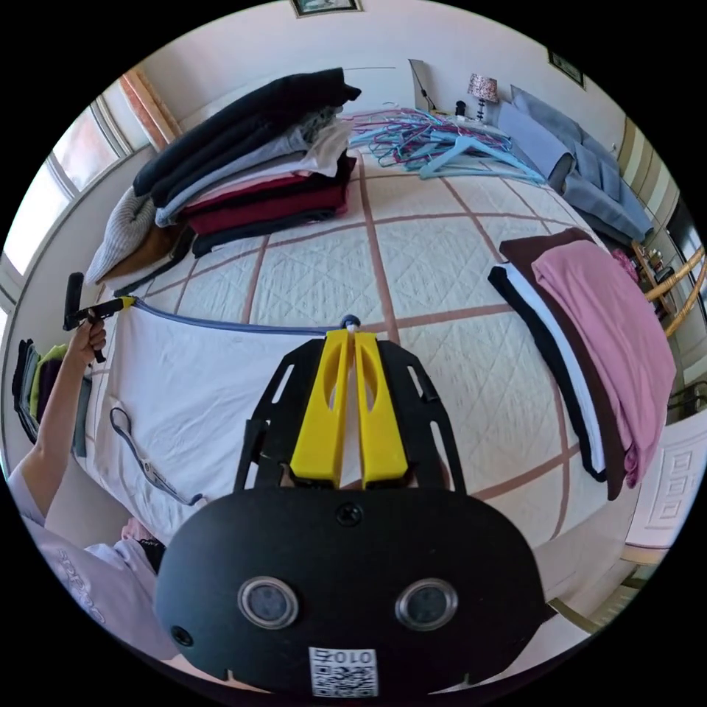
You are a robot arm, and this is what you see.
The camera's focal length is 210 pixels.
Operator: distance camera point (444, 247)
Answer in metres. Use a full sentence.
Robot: Point (444, 247) sits 0.227 metres from the camera.
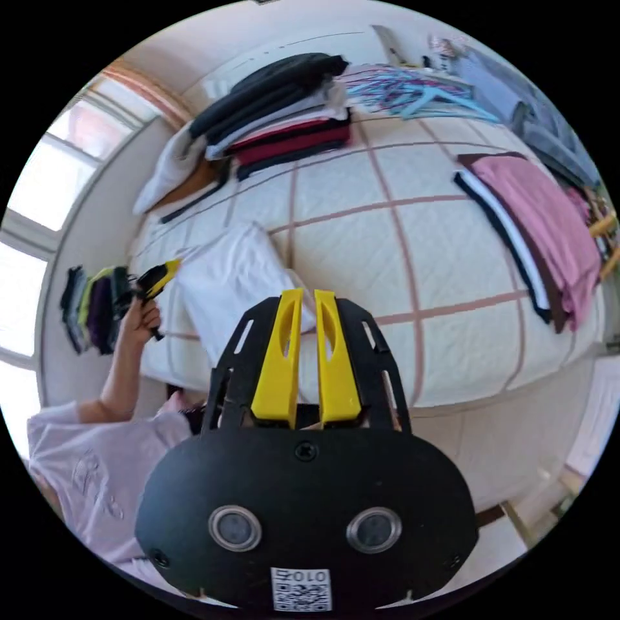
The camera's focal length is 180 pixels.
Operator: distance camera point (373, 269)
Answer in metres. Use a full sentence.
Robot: Point (373, 269) sits 0.228 metres from the camera.
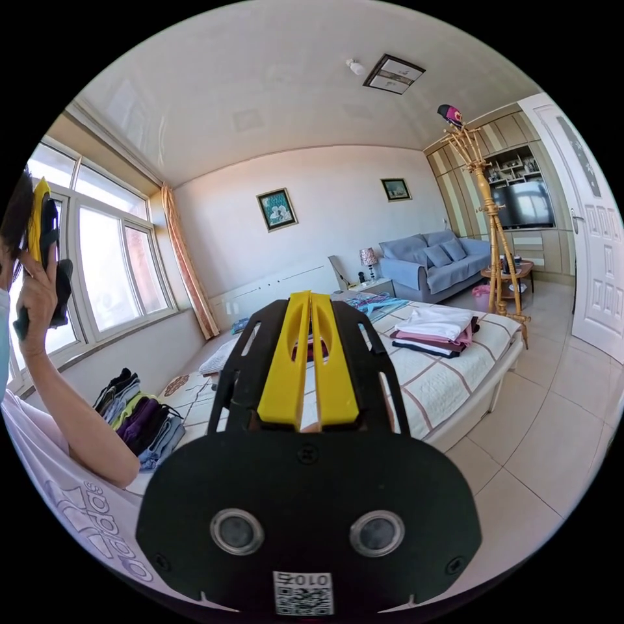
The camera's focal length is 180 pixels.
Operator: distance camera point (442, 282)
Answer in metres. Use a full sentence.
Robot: Point (442, 282) sits 1.718 metres from the camera.
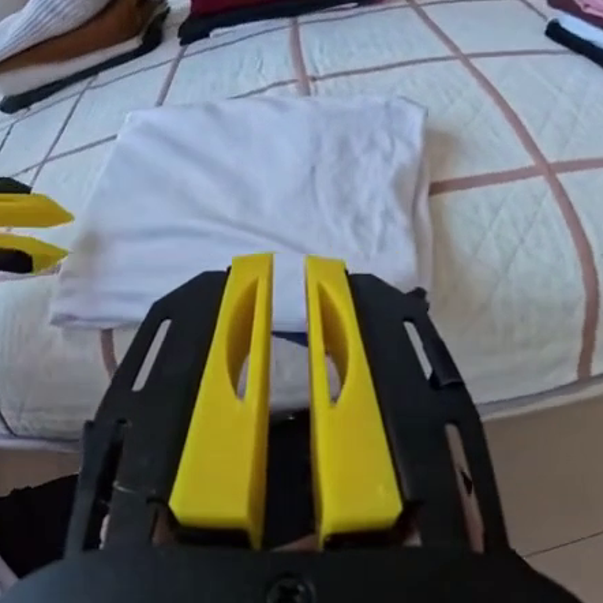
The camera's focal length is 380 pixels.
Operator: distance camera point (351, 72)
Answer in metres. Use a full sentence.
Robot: Point (351, 72) sits 0.339 metres from the camera.
